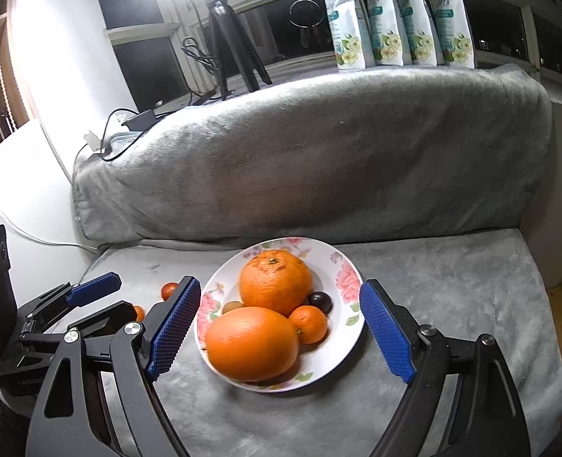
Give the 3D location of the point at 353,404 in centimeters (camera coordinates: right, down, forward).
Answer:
(6.2, 15.1, 15.2)

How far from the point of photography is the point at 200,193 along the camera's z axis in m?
0.277

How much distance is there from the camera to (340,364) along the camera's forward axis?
0.185m

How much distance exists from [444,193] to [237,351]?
25.2cm

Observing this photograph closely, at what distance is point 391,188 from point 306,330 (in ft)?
0.546

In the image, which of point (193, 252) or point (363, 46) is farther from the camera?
point (193, 252)

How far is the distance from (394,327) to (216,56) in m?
0.388

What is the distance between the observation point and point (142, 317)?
0.284 metres

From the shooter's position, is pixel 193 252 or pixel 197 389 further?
pixel 193 252

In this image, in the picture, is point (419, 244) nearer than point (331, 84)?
No

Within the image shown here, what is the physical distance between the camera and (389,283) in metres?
0.231

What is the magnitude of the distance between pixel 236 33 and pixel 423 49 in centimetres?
28.7

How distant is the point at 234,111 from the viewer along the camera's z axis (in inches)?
8.50

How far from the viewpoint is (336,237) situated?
0.952 ft

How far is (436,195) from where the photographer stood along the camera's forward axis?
0.216 metres

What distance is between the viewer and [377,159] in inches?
8.26

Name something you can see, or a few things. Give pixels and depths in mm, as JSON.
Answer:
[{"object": "small mandarin", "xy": [309, 324], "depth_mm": 193}, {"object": "plate", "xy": [347, 275], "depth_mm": 228}]

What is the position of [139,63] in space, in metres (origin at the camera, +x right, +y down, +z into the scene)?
(-0.527, -0.604, 0.593)
